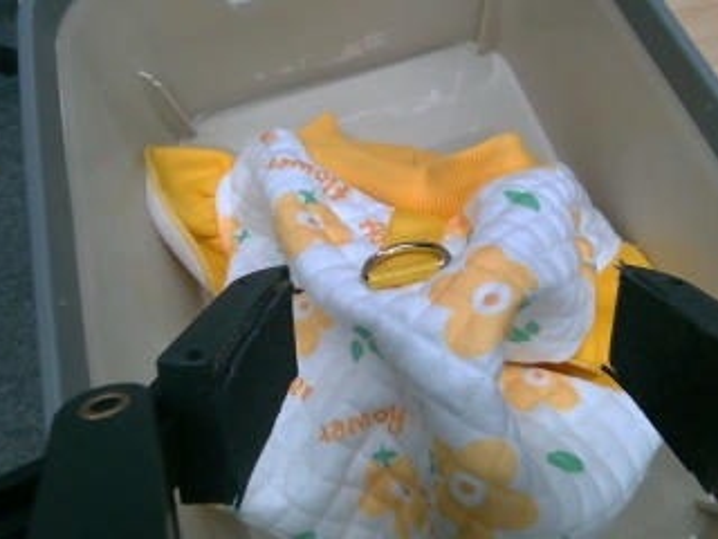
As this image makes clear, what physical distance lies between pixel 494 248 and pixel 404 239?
0.137 feet

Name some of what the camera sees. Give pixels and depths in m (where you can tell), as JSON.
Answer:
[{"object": "orange ribbed collar", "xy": [411, 174], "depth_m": 0.186}, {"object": "metal ring", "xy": [404, 263]}, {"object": "grey bin", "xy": [714, 147], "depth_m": 0.134}, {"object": "bundled garment", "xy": [434, 371], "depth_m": 0.109}]

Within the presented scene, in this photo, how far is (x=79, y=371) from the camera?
0.128m

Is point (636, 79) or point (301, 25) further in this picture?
point (301, 25)

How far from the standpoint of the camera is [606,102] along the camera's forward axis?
0.575ft

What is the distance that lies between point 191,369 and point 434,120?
0.662 ft

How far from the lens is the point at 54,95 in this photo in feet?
0.526

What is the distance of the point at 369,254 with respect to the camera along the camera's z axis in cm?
15.4

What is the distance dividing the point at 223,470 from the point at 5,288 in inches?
39.89

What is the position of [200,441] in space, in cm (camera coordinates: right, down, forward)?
(-2.2, 2.4, 7.1)

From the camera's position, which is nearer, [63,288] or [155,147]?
[63,288]

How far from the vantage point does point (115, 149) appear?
0.187m

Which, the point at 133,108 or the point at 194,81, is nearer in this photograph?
the point at 133,108

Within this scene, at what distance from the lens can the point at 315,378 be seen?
6.55 inches

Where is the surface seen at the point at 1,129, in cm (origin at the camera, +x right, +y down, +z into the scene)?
(-69.2, -27.3, 101.1)

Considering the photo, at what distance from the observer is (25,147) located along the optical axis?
0.146 metres

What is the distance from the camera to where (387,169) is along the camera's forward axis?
18.9 cm

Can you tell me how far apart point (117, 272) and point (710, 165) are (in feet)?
0.610
